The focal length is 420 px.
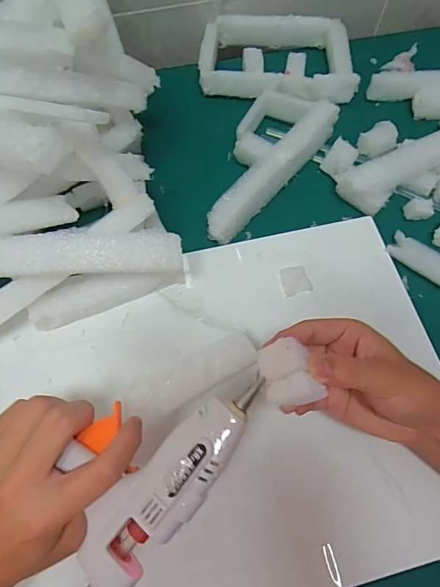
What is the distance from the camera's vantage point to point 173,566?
0.315 m

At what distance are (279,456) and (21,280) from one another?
0.253 meters

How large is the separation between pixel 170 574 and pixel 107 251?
0.248 metres

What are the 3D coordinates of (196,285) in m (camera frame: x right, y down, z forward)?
(-0.023, -0.008, 0.399)

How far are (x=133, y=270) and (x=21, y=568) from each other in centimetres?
20.1

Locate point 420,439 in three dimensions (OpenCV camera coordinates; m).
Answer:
(0.143, 0.104, 0.297)

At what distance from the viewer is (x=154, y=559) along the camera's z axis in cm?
31.5

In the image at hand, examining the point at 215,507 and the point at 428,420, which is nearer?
the point at 428,420

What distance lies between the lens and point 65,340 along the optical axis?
1.226ft

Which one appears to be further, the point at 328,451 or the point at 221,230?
the point at 221,230

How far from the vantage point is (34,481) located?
0.228 metres

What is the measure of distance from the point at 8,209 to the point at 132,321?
0.140m

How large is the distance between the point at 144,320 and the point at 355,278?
208mm

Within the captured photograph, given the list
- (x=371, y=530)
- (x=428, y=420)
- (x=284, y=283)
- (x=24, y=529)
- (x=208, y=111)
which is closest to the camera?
(x=24, y=529)

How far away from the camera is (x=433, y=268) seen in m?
0.408

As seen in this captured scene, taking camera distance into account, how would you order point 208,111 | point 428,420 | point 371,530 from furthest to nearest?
point 208,111 > point 371,530 > point 428,420

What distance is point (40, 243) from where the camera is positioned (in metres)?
0.311

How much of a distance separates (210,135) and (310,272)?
9.35 inches

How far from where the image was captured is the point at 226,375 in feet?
1.062

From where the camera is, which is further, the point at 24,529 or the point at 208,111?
the point at 208,111

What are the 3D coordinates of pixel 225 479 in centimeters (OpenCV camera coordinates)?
(0.4, 15.1, 34.0)

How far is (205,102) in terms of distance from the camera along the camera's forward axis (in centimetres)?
51.1

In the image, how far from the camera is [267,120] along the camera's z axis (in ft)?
1.595
